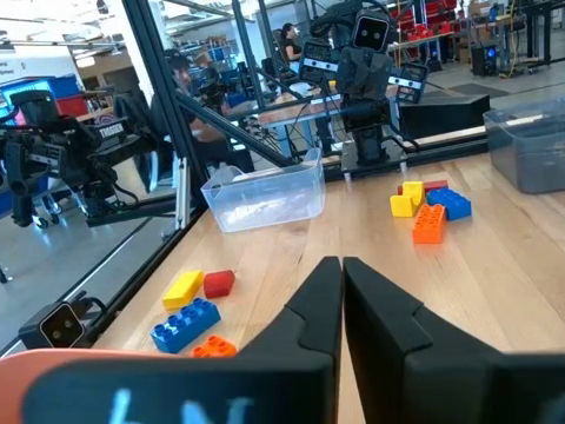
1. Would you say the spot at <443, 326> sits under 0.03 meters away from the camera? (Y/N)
N
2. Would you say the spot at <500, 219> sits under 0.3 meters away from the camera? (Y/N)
N
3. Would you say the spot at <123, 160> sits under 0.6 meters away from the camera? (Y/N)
N
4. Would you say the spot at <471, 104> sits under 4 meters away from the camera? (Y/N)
Y
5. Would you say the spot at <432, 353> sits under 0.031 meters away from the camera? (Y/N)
N
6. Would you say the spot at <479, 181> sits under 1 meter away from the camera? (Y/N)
Y
